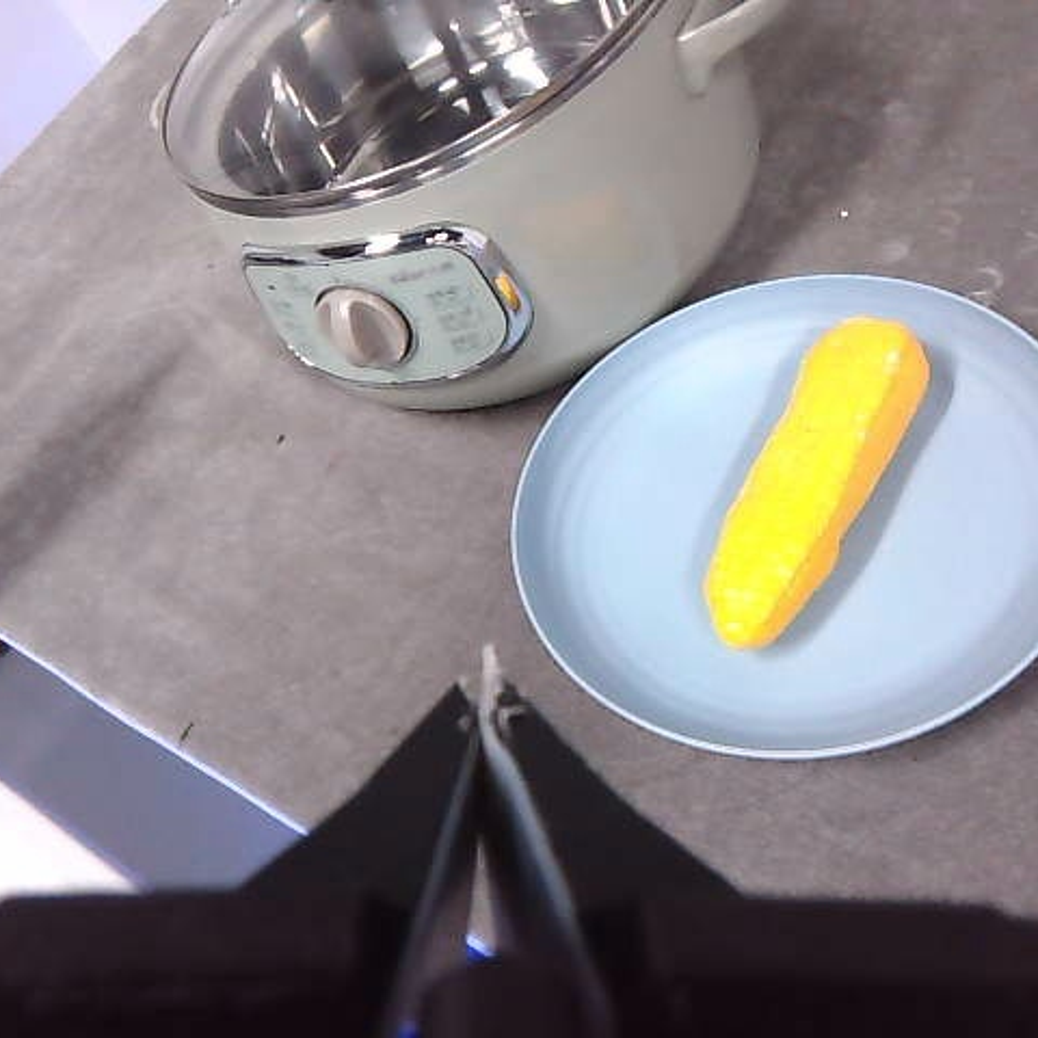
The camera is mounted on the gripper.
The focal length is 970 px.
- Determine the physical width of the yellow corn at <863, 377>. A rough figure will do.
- Maybe 0.04 m.
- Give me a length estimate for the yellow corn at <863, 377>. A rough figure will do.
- About 0.13 m, I think.
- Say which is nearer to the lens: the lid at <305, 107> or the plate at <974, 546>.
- The plate is in front.
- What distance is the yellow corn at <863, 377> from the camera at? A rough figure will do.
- I'd say 0.34 m.
